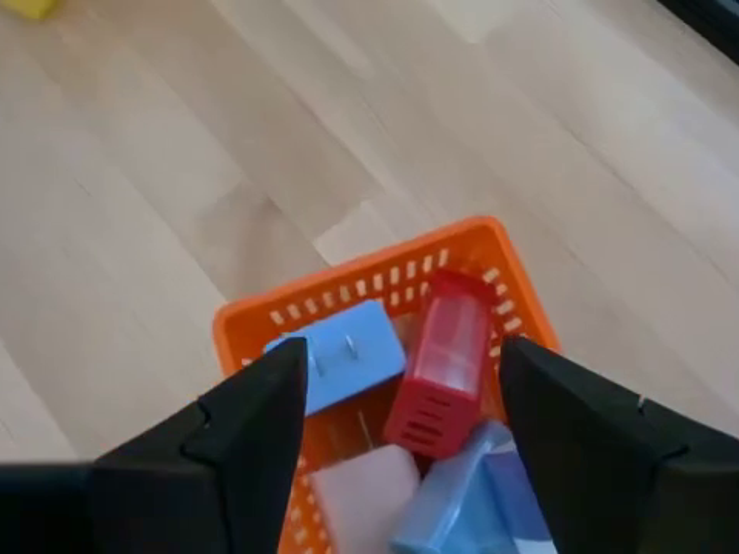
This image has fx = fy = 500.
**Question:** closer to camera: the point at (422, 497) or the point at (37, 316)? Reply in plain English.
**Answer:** Between the point at (422, 497) and the point at (37, 316), the one closer to the camera is the point at (422, 497).

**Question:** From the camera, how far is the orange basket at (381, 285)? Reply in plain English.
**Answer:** The estimated depth of the orange basket at (381, 285) from the camera is 19.8 centimetres.

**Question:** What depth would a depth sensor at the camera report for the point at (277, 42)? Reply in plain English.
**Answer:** In this image, the depth of the point at (277, 42) is roughly 27.2 centimetres.

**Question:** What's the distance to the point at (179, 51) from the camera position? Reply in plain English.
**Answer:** From the viewpoint of this photo, the point at (179, 51) is 27.0 centimetres away.

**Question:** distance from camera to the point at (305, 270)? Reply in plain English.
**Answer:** From where the picture was taken, the point at (305, 270) is about 23.9 centimetres away.

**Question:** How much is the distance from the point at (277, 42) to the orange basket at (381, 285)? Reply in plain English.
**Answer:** Between the point at (277, 42) and the orange basket at (381, 285), the distance is 16.1 centimetres.

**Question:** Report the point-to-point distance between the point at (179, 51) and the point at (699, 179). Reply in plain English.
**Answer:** Taking depth into account, the point at (179, 51) and the point at (699, 179) are 28.1 centimetres apart.

